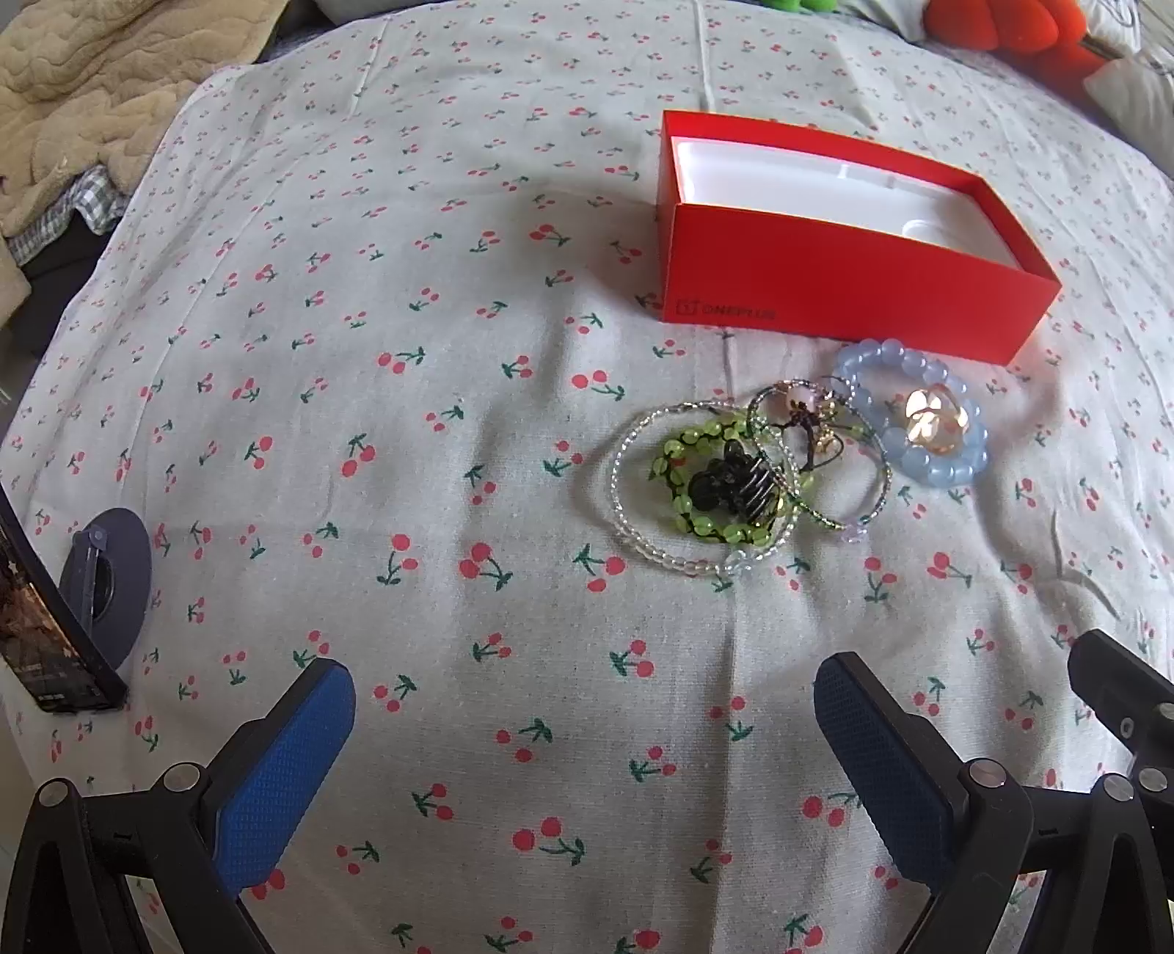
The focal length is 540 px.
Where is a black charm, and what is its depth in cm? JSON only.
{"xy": [735, 481], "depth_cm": 16.5}
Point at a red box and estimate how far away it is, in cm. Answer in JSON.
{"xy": [797, 273], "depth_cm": 18.3}
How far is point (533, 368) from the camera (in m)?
0.200
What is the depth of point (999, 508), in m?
0.169
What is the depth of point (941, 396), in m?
0.195
